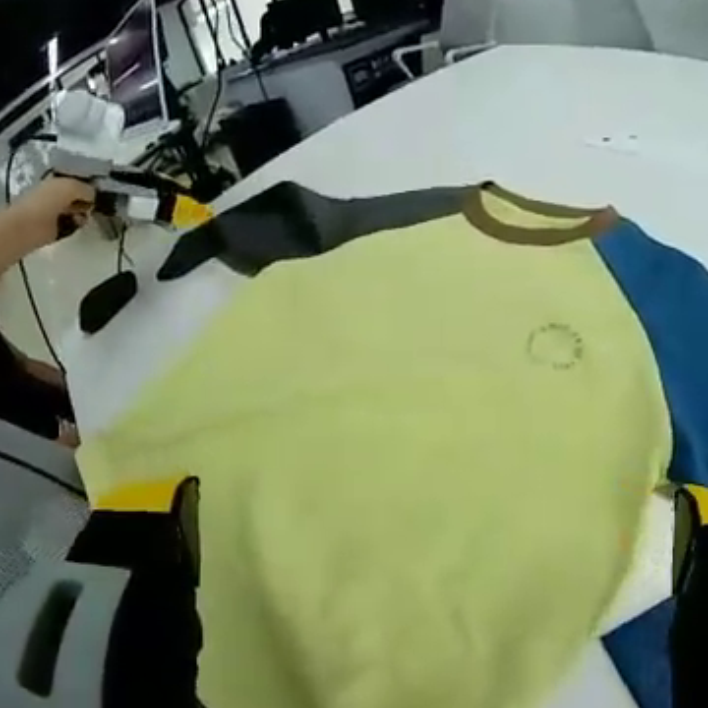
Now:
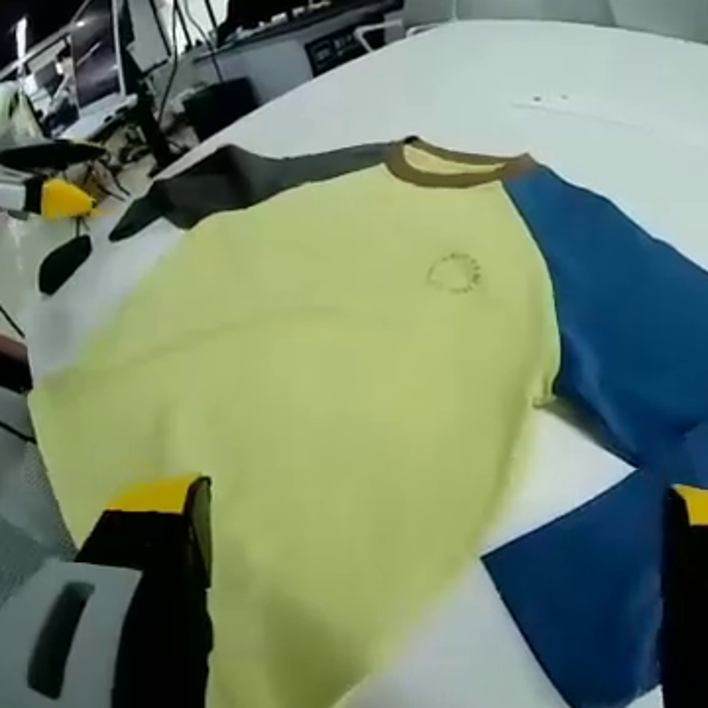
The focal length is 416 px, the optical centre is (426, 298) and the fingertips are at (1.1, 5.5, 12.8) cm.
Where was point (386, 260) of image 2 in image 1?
[480, 328]
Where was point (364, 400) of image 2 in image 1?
[472, 486]
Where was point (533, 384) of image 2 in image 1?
[649, 472]
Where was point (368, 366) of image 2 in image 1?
[474, 450]
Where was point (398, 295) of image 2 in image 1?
[498, 370]
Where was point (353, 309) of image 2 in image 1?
[450, 384]
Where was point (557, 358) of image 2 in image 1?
[670, 444]
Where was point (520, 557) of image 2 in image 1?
[637, 636]
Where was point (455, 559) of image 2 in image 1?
[575, 644]
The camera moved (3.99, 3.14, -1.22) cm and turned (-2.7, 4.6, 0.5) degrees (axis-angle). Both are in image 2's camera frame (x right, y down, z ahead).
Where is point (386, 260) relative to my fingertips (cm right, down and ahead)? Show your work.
Match in image 1: (480, 328)
Lens distortion: small
Without the rotation = (480, 328) rotated by (2.7, -4.6, -0.5) degrees = (446, 308)
Shift in x = 446 − 386 = 60 px
Pixels from centre = 446 − 426 = 20 px
Depth = (focal length × move right − pixels from centre × move ahead) ÷ shift = (416 × 3.99 − 20 × (-1.22)) ÷ 60 = (1659.84 − (-24.4)) ÷ 60 = 1684.24 ÷ 60 = 28.1 cm
Right of the camera = (x − centre x) × depth ÷ focal length = (386 − 426) × 28.1 ÷ 416 = -2.7 cm
Down from the camera = (y − centre y) × depth ÷ focal length = (260 − 298) × 28.1 ÷ 416 = -2.6 cm
Offset = (right, down, depth) − fingertips = (-2.7, -2.6, 28.1) − (1.1, 5.5, 12.8) = (-3.8, -8.1, 15.3) cm
Is that point where the fingertips would close? no
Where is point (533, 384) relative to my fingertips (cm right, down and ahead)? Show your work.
Match in image 1: (649, 472)
Lens distortion: too large to triangulate
Depth by eye ≈ 18.1 cm
Right of the camera ≈ 4.9 cm
Down from the camera ≈ 3.9 cm
Offset = (right, down, depth) − fingertips = (4.9, 3.9, 18.1) − (1.1, 5.5, 12.8) = (3.8, -1.6, 5.3) cm
Is that point where the fingertips would close? no
